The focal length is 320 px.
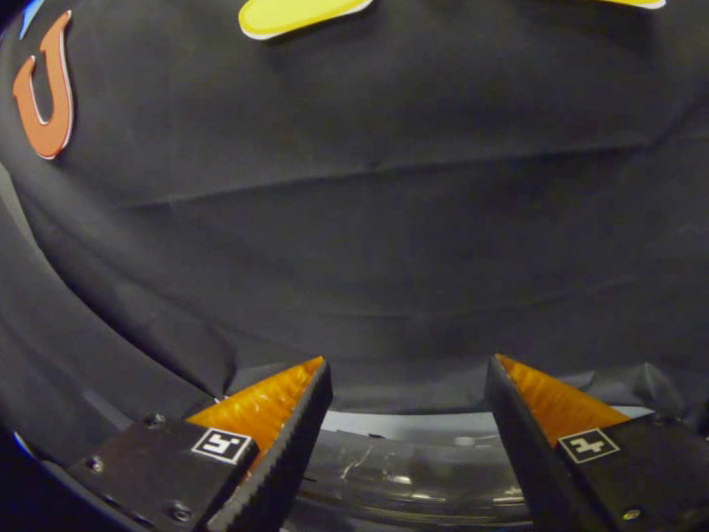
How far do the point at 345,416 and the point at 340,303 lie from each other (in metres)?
0.651

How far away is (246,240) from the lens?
450 mm

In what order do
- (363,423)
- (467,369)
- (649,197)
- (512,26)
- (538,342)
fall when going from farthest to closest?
(363,423) > (467,369) > (538,342) > (649,197) > (512,26)

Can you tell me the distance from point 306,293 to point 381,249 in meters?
0.183

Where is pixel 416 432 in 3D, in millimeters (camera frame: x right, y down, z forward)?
(161, 594, 853)

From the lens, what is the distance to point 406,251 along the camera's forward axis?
409 millimetres

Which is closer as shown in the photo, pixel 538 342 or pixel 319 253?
pixel 319 253

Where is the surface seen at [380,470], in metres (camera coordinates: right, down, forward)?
(0.012, 0.232, 0.254)

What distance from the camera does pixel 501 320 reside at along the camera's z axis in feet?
1.701

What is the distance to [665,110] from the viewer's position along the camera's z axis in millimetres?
167

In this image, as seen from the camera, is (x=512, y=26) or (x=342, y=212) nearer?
(x=512, y=26)

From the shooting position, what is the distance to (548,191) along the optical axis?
293 mm

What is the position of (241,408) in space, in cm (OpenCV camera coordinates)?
(-4.6, 6.3, 10.7)

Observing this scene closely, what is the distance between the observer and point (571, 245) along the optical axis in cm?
34.9

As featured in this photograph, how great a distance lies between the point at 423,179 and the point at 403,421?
88.5cm

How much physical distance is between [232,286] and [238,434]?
1.683 feet

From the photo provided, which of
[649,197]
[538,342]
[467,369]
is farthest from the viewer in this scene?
[467,369]

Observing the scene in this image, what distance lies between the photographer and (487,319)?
0.521m

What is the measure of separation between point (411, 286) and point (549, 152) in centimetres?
28.7

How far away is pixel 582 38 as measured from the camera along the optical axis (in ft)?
0.494

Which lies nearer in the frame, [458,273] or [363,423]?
[458,273]

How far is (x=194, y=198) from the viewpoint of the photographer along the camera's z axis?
40.4 centimetres

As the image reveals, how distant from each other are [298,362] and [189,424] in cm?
77.7
